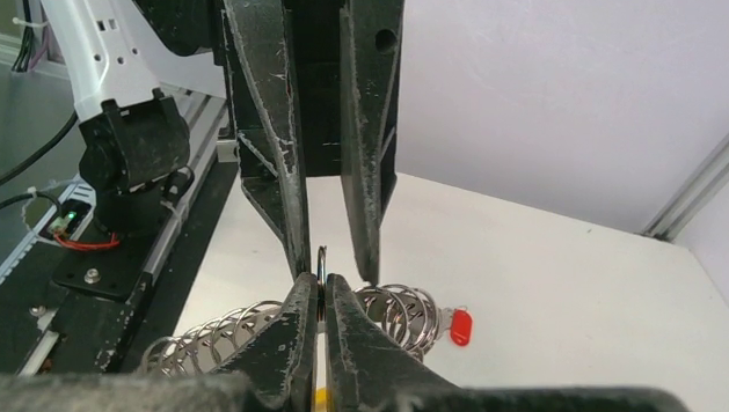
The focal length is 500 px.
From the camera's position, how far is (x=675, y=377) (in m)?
0.583

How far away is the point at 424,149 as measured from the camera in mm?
804

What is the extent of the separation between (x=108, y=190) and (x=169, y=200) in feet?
0.334

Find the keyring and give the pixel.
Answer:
(322, 260)

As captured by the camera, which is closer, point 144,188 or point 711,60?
point 144,188

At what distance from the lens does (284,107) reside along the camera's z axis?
0.538ft

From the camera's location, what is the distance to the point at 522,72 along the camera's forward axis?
0.724 metres

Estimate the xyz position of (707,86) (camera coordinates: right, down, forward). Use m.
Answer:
(0.474, -0.165, 0.730)

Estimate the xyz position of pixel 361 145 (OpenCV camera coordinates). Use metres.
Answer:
(-0.001, -0.020, 0.163)

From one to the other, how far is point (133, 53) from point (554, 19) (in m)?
0.528

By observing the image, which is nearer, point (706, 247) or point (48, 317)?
point (48, 317)

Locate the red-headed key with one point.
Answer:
(460, 326)

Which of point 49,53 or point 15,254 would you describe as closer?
point 15,254

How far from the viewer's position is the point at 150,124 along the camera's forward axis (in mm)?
423

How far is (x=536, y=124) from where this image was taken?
30.39 inches

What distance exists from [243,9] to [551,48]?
2.063 feet

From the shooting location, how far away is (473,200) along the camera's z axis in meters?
0.746

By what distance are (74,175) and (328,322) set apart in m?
0.544

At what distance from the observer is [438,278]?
59.3cm
